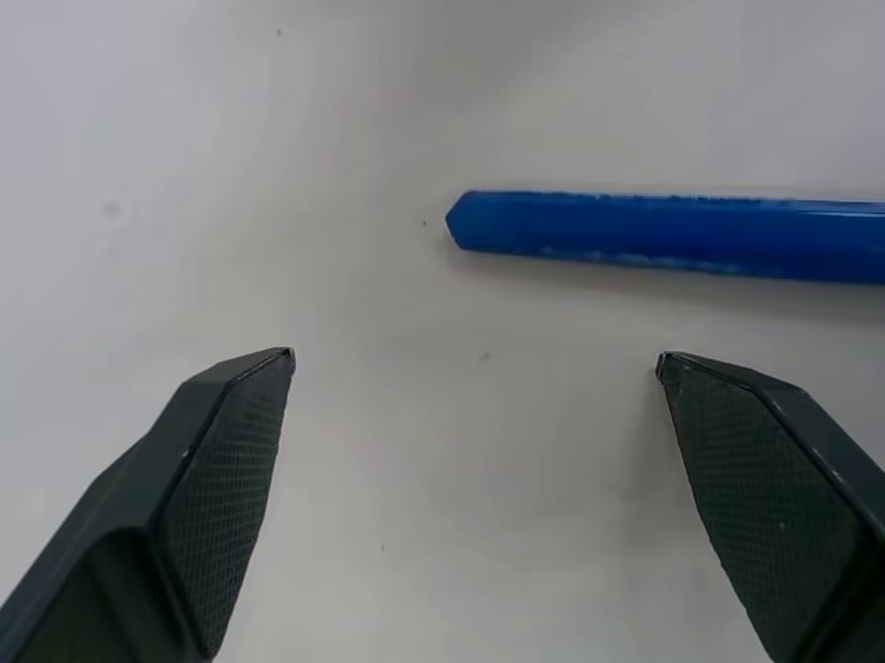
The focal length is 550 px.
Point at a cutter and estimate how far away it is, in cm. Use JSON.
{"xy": [664, 238], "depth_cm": 10.1}
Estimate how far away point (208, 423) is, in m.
0.067
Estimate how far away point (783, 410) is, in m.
0.070
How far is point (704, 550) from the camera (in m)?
0.086
